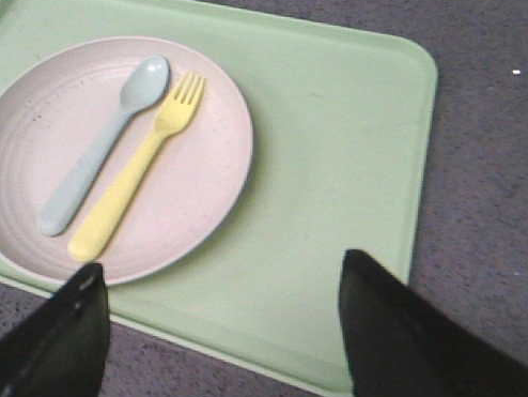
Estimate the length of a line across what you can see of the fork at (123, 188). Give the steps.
True size ≈ 16.2 cm
Endpoints: (76, 259), (200, 76)
Size in pixels = √((200 - 76)² + (259 - 76)²) = 221 px
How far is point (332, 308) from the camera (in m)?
0.314
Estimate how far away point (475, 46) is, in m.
0.413
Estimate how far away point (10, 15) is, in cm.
47.1
